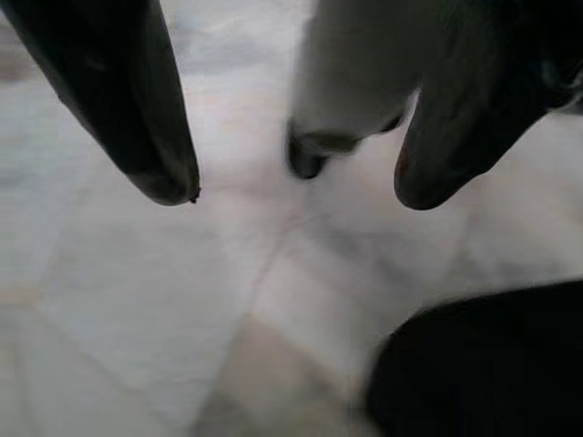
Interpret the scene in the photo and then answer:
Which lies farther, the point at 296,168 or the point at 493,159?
the point at 296,168

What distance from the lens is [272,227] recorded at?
1.942 ft

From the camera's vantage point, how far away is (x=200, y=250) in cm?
58.7

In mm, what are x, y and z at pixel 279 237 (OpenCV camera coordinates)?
(-18, 17, 592)

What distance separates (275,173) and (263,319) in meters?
0.24

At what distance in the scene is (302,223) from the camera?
59.4 centimetres

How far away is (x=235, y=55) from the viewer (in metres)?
0.59

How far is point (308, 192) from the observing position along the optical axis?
0.60 m

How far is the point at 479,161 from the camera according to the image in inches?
3.10

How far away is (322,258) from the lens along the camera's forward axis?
59.4cm

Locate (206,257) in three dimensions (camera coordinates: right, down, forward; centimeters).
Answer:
(-13.5, 4.9, 58.7)

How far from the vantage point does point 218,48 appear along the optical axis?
592 millimetres

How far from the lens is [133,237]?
0.59 m

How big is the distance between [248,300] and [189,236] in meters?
0.14

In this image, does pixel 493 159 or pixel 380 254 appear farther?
pixel 380 254

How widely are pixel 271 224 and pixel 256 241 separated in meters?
0.04

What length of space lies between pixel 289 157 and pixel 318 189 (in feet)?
0.23

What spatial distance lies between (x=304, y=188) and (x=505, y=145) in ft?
1.71

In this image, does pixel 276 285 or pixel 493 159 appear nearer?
pixel 493 159

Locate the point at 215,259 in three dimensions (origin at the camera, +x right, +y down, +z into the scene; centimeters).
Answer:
(-12.0, 5.2, 58.7)

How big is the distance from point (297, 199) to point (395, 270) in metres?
0.20
